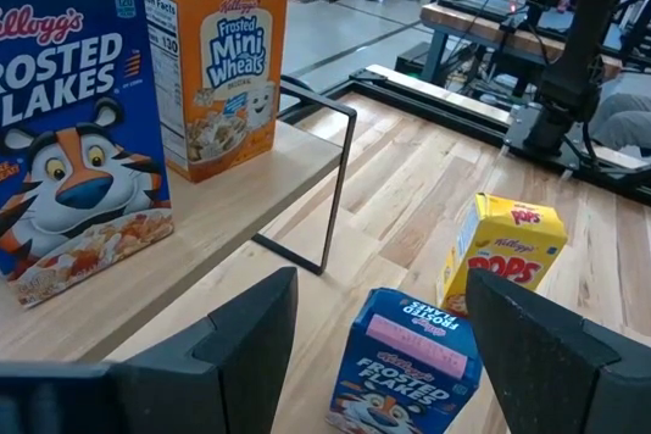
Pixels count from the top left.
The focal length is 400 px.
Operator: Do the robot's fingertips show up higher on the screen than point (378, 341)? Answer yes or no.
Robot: Yes
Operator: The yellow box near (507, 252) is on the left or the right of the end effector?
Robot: Right
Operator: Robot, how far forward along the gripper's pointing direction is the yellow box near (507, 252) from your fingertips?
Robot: 0.205 m
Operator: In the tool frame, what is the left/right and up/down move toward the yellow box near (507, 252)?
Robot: Right by 0.121 m / down by 0.085 m
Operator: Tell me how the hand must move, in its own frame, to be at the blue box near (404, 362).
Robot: Right by 0.018 m / down by 0.092 m / forward by 0.079 m
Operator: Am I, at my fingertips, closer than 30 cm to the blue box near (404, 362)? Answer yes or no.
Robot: Yes
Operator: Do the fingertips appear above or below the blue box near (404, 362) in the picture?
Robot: Above
